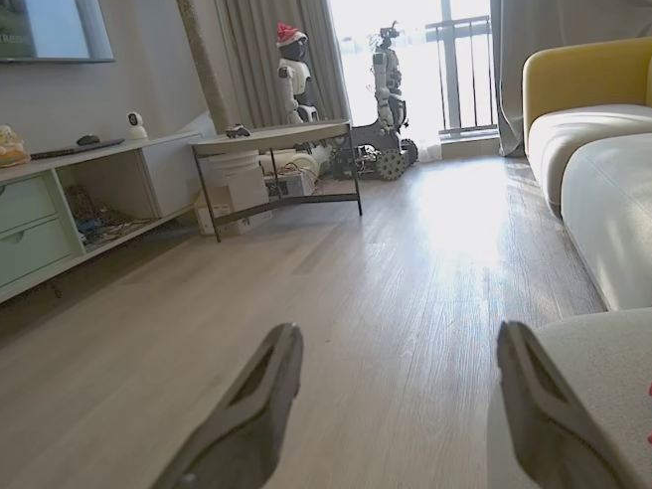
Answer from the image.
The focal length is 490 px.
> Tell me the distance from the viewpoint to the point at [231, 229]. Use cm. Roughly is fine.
254 cm.
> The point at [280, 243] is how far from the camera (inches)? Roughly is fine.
The depth is 89 in.
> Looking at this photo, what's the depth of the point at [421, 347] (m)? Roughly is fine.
It's roughly 1.16 m from the lens.
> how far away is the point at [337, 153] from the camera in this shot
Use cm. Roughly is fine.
Roughly 357 cm.
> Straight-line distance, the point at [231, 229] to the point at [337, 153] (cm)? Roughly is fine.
Around 130 cm.
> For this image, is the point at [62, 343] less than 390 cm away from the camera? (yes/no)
Yes.
